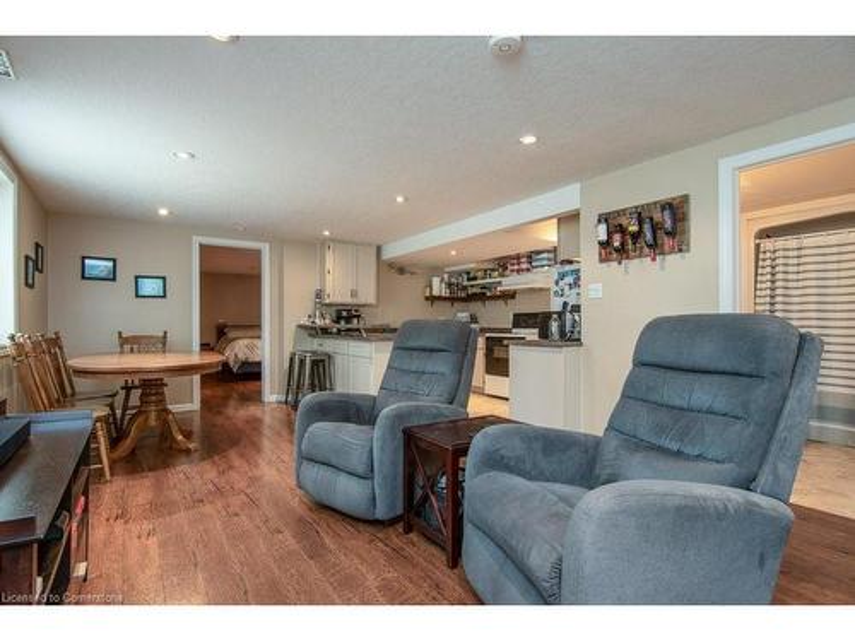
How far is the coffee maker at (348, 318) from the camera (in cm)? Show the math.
Endpoints: (334, 316), (362, 316)
True size ≈ 39.6 cm
Apparent size = 362 − 334 = 28 px
Focal length ≈ 450 px
Distance = focal length × true size / apparent size = 450 × 39.6 / 28 = 636.4 cm
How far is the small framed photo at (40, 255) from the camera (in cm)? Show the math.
Endpoints: (39, 241), (39, 273)
True size ≈ 29.2 cm
Apparent size = 273 − 241 = 32 px
Distance = focal length × true size / apparent size = 450 × 29.2 / 32 = 410.6 cm
